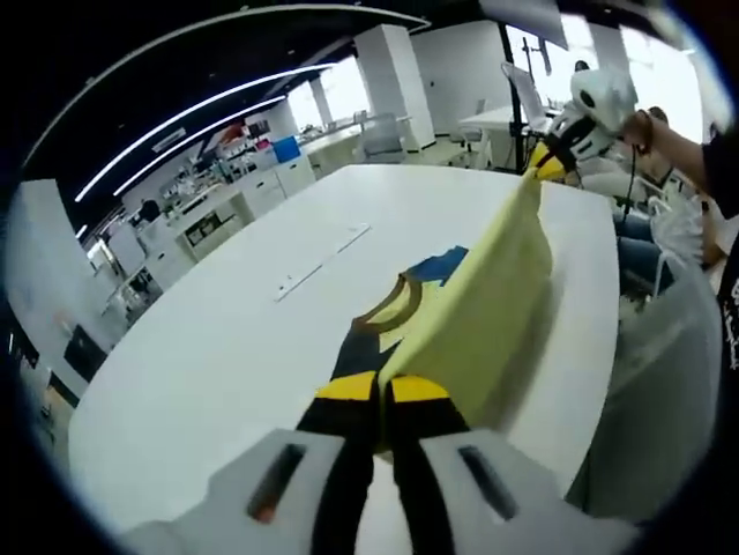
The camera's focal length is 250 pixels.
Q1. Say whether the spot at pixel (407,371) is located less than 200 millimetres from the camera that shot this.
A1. yes

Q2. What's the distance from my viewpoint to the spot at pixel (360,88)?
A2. 4010 millimetres

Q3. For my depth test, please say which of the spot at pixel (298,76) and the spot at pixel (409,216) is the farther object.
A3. the spot at pixel (298,76)

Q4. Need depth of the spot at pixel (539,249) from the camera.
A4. 267 millimetres

